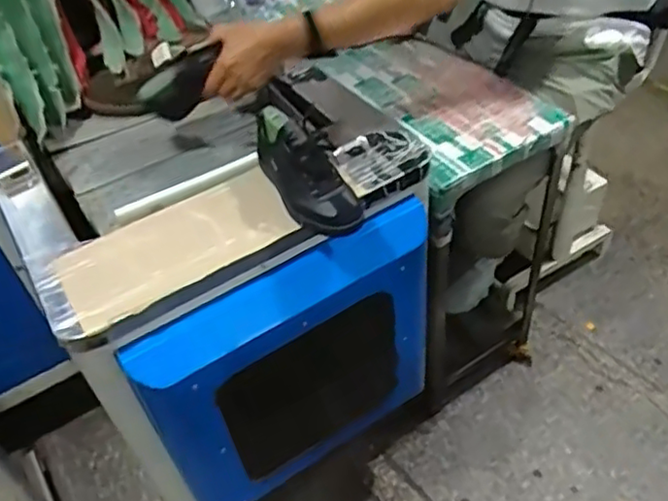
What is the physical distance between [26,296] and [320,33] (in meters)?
0.765

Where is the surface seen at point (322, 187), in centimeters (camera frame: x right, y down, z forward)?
(-1.5, -8.3, 85.1)

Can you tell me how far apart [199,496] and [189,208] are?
488 mm

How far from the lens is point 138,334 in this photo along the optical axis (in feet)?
2.701

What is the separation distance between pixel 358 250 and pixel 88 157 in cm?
50.1

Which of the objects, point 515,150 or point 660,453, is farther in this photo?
point 660,453

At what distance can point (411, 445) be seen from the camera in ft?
4.727

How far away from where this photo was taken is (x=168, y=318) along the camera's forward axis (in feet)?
2.751

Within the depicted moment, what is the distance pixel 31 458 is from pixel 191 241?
0.906 meters

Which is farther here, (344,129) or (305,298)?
(344,129)

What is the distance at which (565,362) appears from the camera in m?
1.551

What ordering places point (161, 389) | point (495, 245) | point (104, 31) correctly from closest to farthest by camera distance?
point (161, 389), point (104, 31), point (495, 245)

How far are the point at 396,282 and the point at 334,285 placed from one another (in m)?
0.120

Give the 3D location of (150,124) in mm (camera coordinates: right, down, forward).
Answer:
(-319, -218, 1117)

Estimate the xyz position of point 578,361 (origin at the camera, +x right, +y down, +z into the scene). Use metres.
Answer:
(0.588, 0.268, 1.550)

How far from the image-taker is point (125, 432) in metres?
1.548

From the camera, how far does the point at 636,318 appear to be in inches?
62.69

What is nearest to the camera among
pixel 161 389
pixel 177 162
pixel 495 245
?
pixel 161 389

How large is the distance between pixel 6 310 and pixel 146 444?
52.8cm

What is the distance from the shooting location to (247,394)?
0.925 metres

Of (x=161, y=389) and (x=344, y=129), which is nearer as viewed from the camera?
(x=161, y=389)

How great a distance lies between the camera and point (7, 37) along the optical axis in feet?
3.324

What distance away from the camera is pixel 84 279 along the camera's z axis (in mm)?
837
